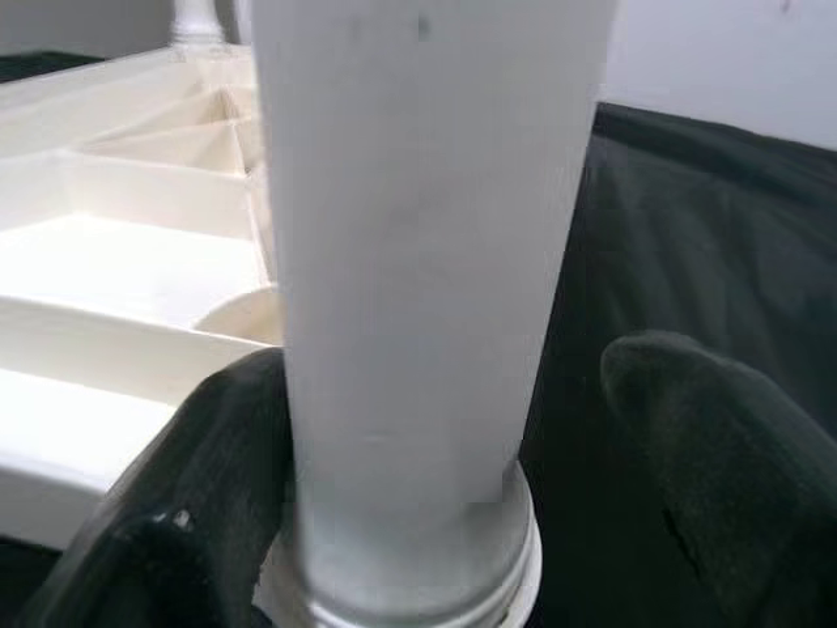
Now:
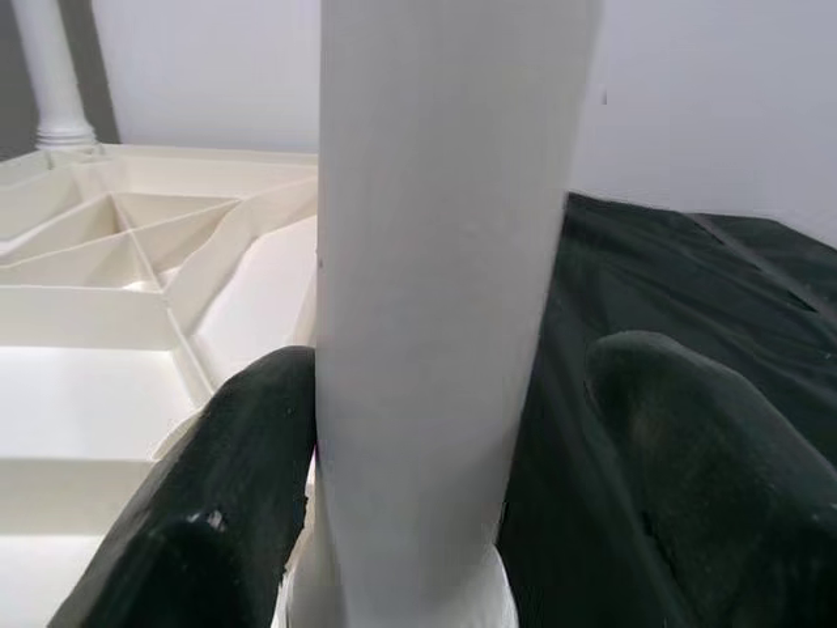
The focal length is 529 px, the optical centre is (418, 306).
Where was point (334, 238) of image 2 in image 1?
moved
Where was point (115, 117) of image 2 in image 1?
[237, 17]
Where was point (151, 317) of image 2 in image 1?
[228, 198]
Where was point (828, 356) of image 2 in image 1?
out of view
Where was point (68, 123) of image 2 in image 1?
[201, 22]
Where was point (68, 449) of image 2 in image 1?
[123, 305]
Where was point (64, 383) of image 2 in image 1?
[138, 249]
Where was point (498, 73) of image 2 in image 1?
out of view
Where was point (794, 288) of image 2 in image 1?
out of view
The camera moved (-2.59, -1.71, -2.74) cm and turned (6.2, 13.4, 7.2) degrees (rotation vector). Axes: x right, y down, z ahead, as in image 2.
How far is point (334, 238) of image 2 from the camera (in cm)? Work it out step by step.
Same point in image 1: it moved, so can't triangulate
Depth: about 7.2 cm
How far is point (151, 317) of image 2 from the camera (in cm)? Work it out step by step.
Same point in image 1: (228, 198)
Lens distortion: small
With the camera's turn undone = (228, 198) rotated by (-6.2, -13.4, -7.2) degrees = (66, 282)
Disparity in x = 66 - 151 = -85 px
Pixels from centre = 66 - 418 = -352 px
Depth = (focal length * move right - pixels from centre * move ahead) / disparity = (529 * (-2.59) - (-352) * (-2.74)) / (-85) = (-1370.11 - 964.48) / (-85) = -2334.59 / (-85) = 27.5 cm
